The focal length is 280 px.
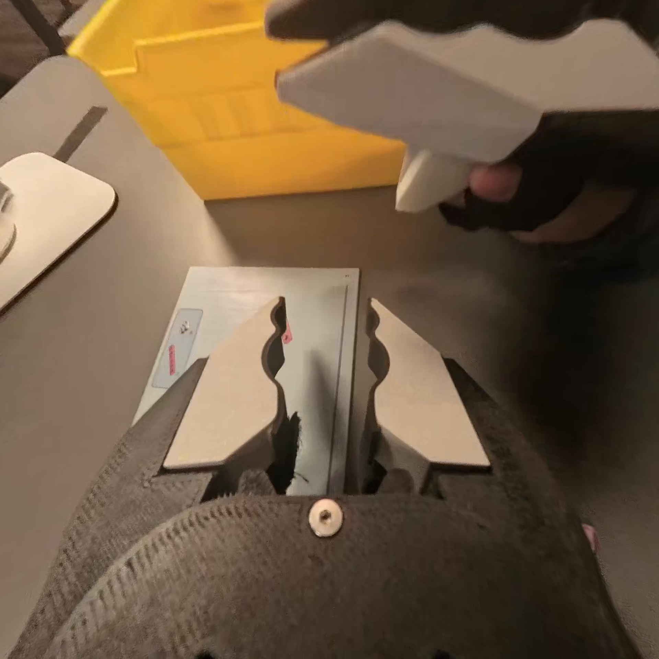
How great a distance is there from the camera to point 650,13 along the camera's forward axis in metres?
0.08

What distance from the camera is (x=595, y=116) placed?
0.224ft

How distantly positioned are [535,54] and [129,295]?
24.2 cm

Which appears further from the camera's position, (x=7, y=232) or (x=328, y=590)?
(x=7, y=232)

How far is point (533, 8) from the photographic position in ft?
0.26

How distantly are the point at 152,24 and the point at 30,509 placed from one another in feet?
1.01

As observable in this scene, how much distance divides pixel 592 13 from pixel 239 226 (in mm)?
202

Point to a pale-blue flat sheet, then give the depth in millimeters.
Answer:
(249, 296), 190 millimeters

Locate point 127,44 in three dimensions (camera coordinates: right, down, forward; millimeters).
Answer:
(-121, -171, 165)

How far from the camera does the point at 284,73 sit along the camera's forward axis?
0.07 meters

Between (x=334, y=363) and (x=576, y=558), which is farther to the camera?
(x=334, y=363)

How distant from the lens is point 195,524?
49mm

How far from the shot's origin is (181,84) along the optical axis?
145 millimetres

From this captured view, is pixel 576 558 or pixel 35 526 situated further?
pixel 35 526

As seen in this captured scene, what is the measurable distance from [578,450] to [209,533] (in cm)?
16.6

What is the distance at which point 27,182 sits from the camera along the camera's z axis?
0.876 ft

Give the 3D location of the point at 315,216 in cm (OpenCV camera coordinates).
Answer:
(-1.0, -8.7, 21.3)

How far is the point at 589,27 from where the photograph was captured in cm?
7.0
